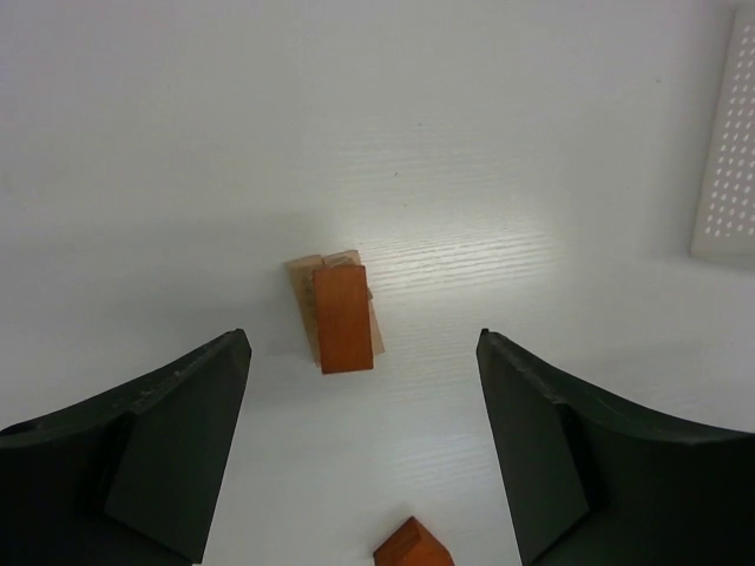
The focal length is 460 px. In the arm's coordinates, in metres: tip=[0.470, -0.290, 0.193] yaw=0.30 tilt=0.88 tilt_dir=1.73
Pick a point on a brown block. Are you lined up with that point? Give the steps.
Brown block: pixel (342, 303)
Where the gripper would land if lowered straight down: (337, 316)
Offset right in the picture ≈ 0.003 m
Offset up in the picture ≈ 0.006 m
Picture right, in the arm's axes = (cos(yaw), sin(yaw)) = (cos(0.30), sin(0.30)) = (0.955, 0.296)
Picture up, in the arm's axes = (-sin(yaw), cos(yaw)) = (-0.296, 0.955)
Move = offset right × picture right + offset up × picture up = 0.003 × (0.955, 0.296) + 0.006 × (-0.296, 0.955) = (0.001, 0.007) m
Goal = tip + move = (0.470, -0.290) + (0.001, 0.007) = (0.471, -0.283) m
Length of the move = √(0.001² + 0.007²) = 0.007 m
Lined up (within 0.02 m)? 0.007 < 0.02, so yes
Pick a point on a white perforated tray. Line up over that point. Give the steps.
White perforated tray: pixel (724, 226)
Where the gripper would land if lowered straight down: (337, 316)
Offset right in the picture ≈ 0.289 m
Offset up in the picture ≈ 0.057 m
Picture right, in the arm's axes = (cos(yaw), sin(yaw)) = (cos(0.30), sin(0.30)) = (0.955, 0.296)
Picture up, in the arm's axes = (-sin(yaw), cos(yaw)) = (-0.296, 0.955)
Move = offset right × picture right + offset up × picture up = 0.289 × (0.955, 0.296) + 0.057 × (-0.296, 0.955) = (0.259, 0.140) m
Goal = tip + move = (0.470, -0.290) + (0.259, 0.140) = (0.729, -0.150) m
Length of the move = √(0.259² + 0.140²) = 0.294 m
Already lined up (within 0.02 m)? 0.294 ≥ 0.02, so no
